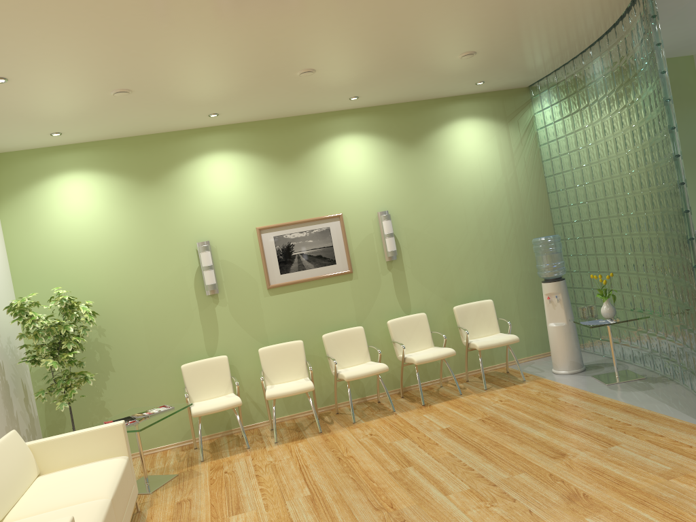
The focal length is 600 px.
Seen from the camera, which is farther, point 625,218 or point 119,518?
point 625,218

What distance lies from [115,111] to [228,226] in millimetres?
1730

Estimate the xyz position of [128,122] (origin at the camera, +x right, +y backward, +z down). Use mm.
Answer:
(-2133, -5847, -1342)

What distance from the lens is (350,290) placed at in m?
6.93

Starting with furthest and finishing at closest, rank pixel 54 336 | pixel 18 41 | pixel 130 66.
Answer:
pixel 54 336 → pixel 130 66 → pixel 18 41

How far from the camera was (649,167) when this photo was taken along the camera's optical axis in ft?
17.4

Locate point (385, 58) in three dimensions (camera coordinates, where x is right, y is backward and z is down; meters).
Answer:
(0.33, -5.29, -1.77)

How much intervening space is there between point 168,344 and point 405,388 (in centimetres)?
273

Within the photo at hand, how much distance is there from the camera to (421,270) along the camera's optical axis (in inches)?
281

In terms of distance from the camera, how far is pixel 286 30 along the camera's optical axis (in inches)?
166

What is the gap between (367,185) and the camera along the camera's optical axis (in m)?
7.01

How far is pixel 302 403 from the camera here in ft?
22.2

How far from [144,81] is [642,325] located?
5.20 m

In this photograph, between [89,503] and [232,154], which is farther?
[232,154]

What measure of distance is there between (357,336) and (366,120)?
2.49m

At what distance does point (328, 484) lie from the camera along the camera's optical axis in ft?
15.3

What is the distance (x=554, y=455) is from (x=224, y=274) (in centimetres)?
382

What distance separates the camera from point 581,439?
183 inches

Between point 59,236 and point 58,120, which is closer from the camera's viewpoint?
point 58,120

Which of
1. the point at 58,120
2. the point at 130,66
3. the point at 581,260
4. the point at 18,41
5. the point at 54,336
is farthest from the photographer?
the point at 581,260

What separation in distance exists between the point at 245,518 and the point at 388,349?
121 inches

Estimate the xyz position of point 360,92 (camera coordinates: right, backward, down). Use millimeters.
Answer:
(131, -6287, -1762)

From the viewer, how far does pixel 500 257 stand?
24.2 feet
